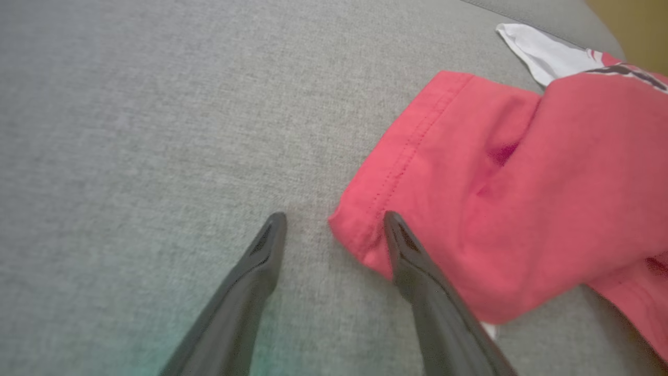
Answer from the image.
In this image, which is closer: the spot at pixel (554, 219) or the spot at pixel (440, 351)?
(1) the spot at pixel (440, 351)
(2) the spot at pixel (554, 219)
1
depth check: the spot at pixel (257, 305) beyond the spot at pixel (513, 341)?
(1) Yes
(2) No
2
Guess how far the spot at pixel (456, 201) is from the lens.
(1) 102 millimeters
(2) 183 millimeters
1
